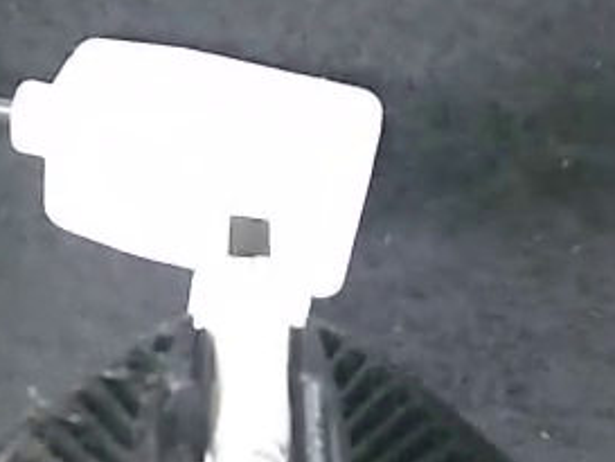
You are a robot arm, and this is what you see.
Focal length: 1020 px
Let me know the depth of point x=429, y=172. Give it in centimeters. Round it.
Estimated at 17 centimeters.

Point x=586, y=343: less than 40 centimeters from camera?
yes

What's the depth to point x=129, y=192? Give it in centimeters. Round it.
Depth: 16 centimeters.

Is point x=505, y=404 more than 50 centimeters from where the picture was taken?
no

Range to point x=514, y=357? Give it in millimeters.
I'd say 188 millimeters.

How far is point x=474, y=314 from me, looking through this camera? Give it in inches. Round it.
7 inches or so.

